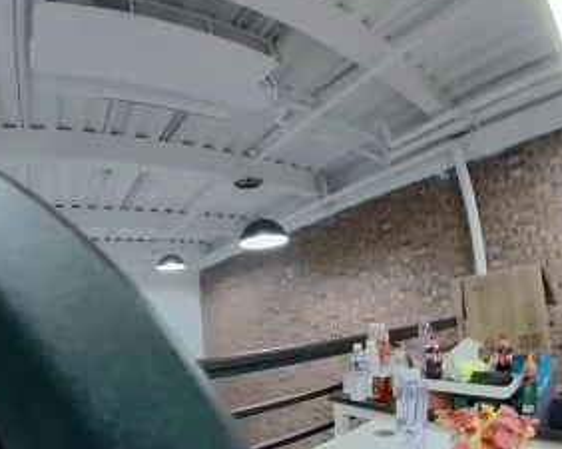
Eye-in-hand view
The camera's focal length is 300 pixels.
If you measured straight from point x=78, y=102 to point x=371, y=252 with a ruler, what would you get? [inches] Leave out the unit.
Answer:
136.4
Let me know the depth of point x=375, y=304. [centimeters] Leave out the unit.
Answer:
369.1
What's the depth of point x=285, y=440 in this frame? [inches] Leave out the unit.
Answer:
45.6
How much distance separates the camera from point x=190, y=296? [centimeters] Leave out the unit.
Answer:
649.0
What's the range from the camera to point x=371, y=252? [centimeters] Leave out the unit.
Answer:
385.7
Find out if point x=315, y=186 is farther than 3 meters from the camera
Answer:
yes
